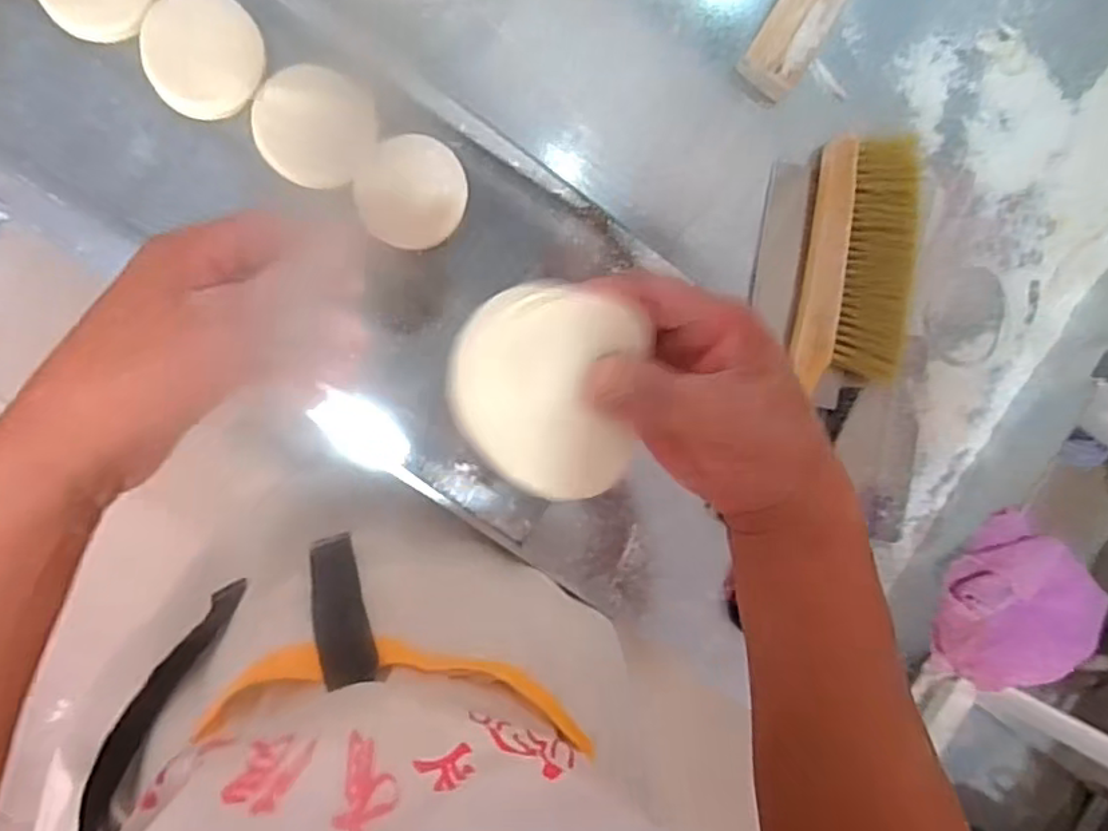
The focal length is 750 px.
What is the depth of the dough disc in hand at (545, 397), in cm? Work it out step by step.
Edge pixels: (549, 282), (549, 501)
True span ≈ 8.8 cm
Apparent span = 501 - 282 = 219 px
Depth = focal length · true span / apparent span = 750 · 8.8 / 219 = 30.1 cm
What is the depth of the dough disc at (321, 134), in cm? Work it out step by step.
Edge pixels: (250, 124), (378, 124)
True span ≈ 9.6 cm
Apparent span = 378 - 250 = 128 px
Depth = focal length · true span / apparent span = 750 · 9.6 / 128 = 56.2 cm
